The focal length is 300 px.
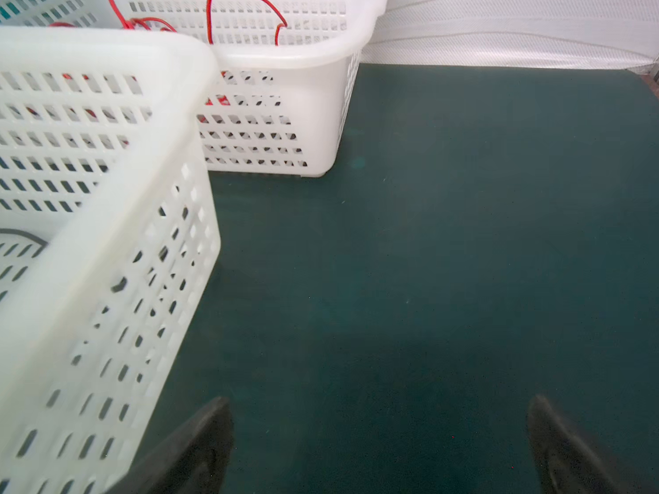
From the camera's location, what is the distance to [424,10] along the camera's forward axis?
31.4cm

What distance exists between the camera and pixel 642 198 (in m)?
0.190

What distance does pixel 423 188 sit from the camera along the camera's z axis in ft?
0.739

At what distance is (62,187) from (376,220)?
0.196 metres

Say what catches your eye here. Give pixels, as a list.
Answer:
- red cable (209,14)

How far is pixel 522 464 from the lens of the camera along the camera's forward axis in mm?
122

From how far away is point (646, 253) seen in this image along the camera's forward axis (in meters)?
0.166

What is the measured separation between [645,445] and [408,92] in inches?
12.36

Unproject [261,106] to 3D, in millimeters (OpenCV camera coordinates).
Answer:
(-40, -82, 195)

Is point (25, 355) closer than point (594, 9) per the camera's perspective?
Yes

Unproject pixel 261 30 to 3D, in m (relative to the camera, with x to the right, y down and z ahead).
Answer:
(-0.076, -0.234, 0.358)

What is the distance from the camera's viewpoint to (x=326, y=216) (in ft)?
0.722

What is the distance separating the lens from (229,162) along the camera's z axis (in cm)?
24.5

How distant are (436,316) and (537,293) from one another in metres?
0.065

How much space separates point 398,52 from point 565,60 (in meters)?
0.199

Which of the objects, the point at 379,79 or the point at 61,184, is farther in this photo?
the point at 379,79

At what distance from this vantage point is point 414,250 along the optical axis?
19.4 centimetres

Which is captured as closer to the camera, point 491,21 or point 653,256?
point 653,256
